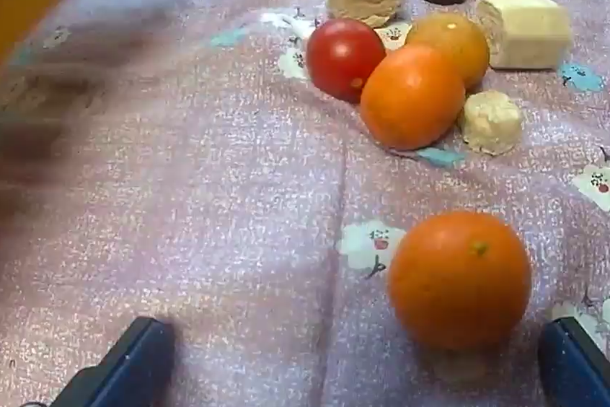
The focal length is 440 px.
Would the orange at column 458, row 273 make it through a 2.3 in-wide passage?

yes

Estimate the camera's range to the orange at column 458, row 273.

approximately 9.3 cm

